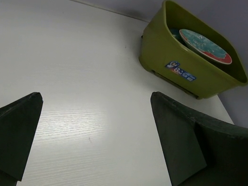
Prompt: I need the width of the bin @ <187, 65>.
Response: 360 millimetres

